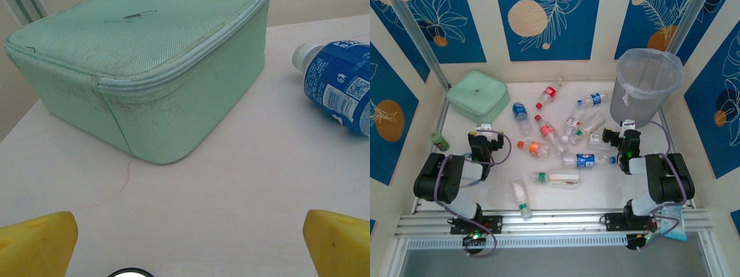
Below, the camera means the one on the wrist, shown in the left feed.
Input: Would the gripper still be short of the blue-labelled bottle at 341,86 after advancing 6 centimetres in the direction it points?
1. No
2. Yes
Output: 2
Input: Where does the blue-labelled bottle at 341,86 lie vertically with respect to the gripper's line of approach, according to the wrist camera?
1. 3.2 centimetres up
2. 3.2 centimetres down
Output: 1
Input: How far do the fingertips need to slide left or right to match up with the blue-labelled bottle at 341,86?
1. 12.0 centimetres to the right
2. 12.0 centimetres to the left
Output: 1
